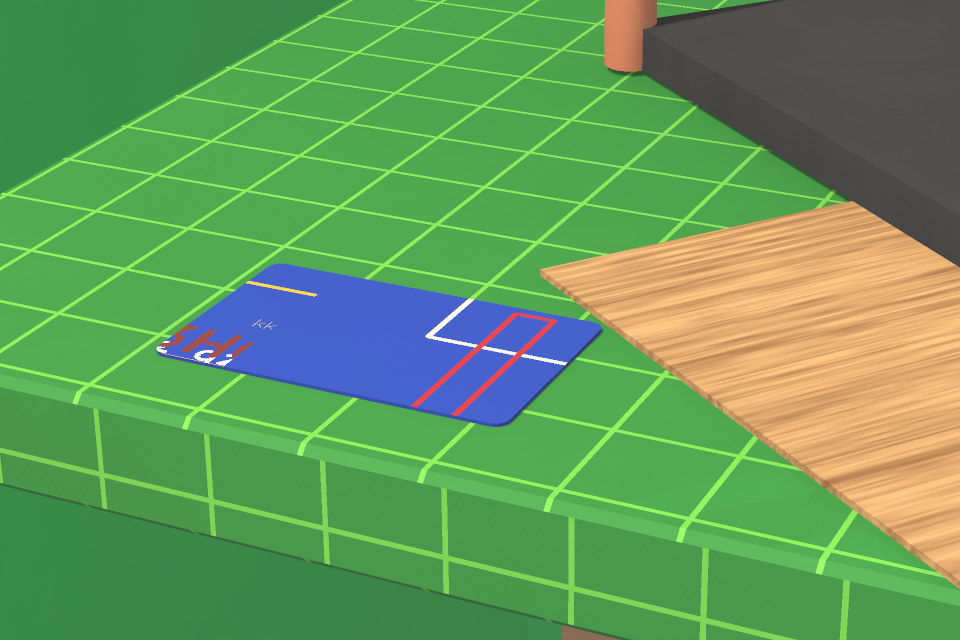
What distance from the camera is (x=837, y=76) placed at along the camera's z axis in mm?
631

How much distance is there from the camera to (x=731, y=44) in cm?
65.7

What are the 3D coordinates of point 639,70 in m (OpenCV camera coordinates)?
(0.047, -0.073, 0.676)

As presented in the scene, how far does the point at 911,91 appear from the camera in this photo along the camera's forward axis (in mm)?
619

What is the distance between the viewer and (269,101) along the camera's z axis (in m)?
0.661

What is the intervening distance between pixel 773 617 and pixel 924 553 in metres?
0.031

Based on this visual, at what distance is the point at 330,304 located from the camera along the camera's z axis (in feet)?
1.746

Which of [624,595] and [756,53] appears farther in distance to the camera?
[756,53]

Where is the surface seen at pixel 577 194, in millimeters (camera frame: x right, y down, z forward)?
(25, -32, 594)

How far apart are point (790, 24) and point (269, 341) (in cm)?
22.9

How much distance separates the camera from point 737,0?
2.438 ft

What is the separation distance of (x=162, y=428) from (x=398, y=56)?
0.780 feet

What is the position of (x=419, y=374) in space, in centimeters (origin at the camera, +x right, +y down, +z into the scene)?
(-1.3, 1.2, 49.9)

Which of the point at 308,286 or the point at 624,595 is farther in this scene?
the point at 308,286

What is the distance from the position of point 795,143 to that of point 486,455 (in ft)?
0.575

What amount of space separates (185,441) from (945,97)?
9.52 inches

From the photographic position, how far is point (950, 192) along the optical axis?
0.554m

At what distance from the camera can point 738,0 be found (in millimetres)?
743

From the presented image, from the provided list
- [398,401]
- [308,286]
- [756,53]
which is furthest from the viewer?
[756,53]

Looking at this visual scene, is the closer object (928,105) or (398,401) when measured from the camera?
(398,401)

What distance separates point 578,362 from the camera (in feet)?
1.657

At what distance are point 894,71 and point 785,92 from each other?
0.036 meters

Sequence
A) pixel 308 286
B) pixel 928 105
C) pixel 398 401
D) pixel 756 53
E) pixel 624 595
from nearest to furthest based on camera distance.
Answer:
pixel 624 595 → pixel 398 401 → pixel 308 286 → pixel 928 105 → pixel 756 53
